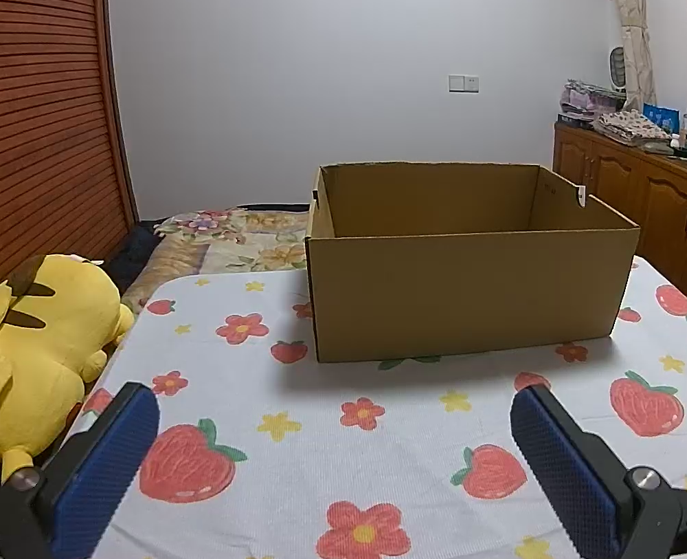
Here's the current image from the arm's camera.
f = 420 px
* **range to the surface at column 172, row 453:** 0.28 m
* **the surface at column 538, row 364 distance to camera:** 0.35 m
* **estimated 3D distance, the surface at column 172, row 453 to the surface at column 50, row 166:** 0.83 m
